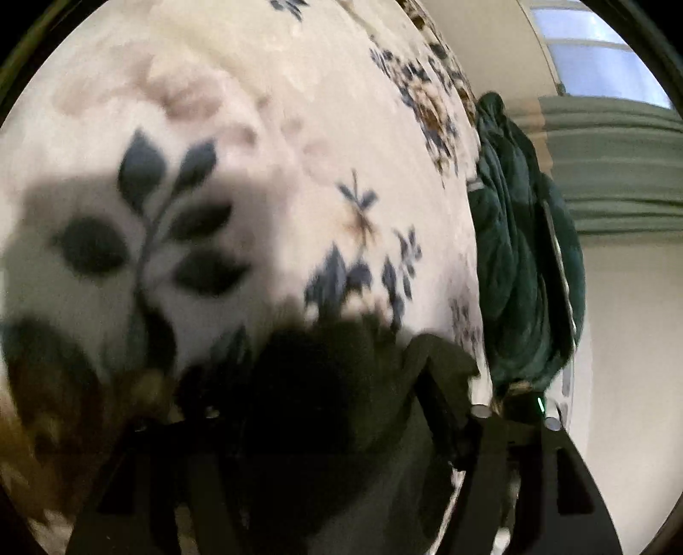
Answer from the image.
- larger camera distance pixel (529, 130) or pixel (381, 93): Pixel (529, 130)
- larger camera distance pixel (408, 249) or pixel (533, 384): Pixel (533, 384)
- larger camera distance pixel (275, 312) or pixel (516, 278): Pixel (516, 278)
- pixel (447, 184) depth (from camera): 30.4 centimetres
